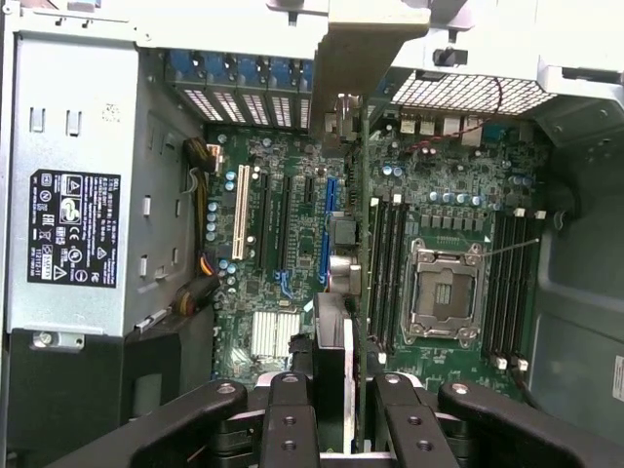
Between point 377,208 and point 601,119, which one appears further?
point 377,208

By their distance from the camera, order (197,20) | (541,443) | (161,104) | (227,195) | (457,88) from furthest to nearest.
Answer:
(227,195)
(457,88)
(161,104)
(197,20)
(541,443)

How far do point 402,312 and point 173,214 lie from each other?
0.22m

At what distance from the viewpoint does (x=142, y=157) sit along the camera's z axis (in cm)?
22.8

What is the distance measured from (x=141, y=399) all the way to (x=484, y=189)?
0.33 metres

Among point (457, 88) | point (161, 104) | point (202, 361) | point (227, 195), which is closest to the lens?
point (161, 104)

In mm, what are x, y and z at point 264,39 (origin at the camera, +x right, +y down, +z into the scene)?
(-25, -109, 208)

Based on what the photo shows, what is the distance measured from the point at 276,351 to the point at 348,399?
25.7 centimetres

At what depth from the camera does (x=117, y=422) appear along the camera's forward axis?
8.66 inches

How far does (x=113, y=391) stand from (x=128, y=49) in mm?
193

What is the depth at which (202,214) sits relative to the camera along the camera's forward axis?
34.7 centimetres

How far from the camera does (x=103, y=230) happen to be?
21.5cm

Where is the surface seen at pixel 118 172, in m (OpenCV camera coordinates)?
(-0.108, -0.037, 0.214)

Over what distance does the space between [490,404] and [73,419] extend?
22.9cm

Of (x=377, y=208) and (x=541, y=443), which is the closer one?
(x=541, y=443)

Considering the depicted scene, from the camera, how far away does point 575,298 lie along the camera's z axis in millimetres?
319

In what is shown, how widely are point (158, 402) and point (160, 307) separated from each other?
2.57 inches

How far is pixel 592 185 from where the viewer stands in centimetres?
31.0

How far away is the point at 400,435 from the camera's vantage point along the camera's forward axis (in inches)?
3.15

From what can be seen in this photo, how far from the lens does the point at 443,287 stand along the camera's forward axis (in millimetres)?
365

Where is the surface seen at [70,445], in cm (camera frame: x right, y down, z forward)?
(-14.0, 12.0, 22.1)

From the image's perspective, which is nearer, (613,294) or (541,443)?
(541,443)

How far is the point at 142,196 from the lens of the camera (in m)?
0.23
